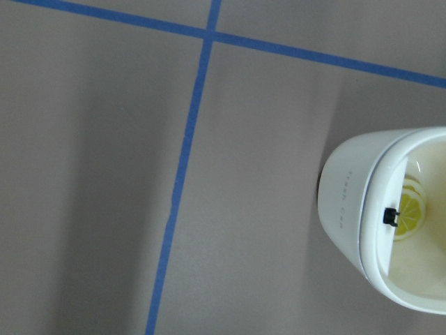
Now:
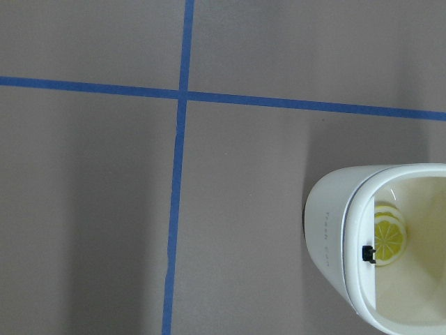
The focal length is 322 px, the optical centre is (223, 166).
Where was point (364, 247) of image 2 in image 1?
[386, 209]
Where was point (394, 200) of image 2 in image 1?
[419, 174]
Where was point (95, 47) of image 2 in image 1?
out of view
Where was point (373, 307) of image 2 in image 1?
[385, 275]
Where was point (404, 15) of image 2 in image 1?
out of view
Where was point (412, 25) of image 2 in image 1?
out of view
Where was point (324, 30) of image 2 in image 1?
out of view
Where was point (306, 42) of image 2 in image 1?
out of view
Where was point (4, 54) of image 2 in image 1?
out of view
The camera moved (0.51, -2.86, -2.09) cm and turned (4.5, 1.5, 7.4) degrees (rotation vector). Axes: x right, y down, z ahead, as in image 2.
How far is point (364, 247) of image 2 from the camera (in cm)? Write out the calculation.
Match in image 1: (386, 209)
Lens distortion: small
With the camera's turn undone = (386, 209) rotated by (-4.5, -1.5, -7.4) degrees = (383, 213)
Shift in y = 213 - 247 = -34 px
Pixels from centre = 213 - 166 = 47 px
Depth = (focal length · move down - pixels from centre · move ahead) / shift = (322 · (-2.86) - 47 · (-2.09)) / (-34) = (-920.92 - (-98.23)) / (-34) = -822.69 / (-34) = 24.2 cm
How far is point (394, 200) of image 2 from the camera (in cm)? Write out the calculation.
Match in image 1: (419, 174)
Lens distortion: small
With the camera's turn undone = (419, 174) rotated by (-4.5, -1.5, -7.4) degrees = (409, 175)
Shift in y = 175 - 200 = -25 px
Pixels from centre = 175 - 166 = 9 px
Depth = (focal length · move down - pixels from centre · move ahead) / shift = (322 · (-2.86) - 9 · (-2.09)) / (-25) = (-920.92 - (-18.81)) / (-25) = -902.11 / (-25) = 36.1 cm
